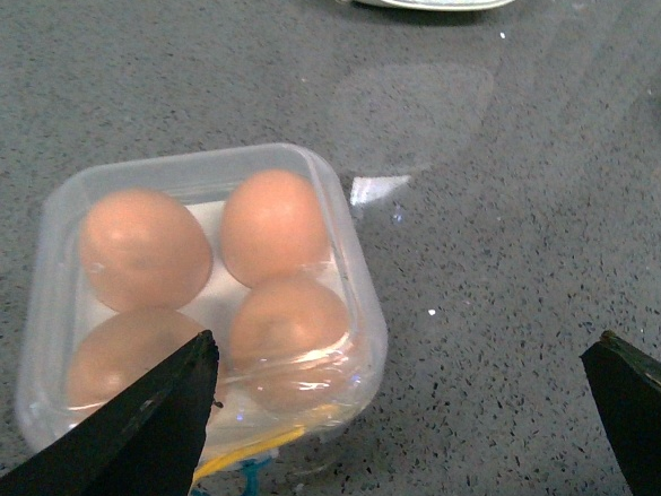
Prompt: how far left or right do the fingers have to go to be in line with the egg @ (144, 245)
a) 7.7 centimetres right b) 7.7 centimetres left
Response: b

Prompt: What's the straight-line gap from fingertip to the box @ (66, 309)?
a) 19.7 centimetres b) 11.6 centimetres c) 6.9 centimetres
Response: b

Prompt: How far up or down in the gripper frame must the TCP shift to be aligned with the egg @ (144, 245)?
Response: 0.1 centimetres up

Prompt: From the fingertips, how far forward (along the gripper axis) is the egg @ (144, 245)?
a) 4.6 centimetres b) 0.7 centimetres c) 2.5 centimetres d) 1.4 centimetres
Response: a

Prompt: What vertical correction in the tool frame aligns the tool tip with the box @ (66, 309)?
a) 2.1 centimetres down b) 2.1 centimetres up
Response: a

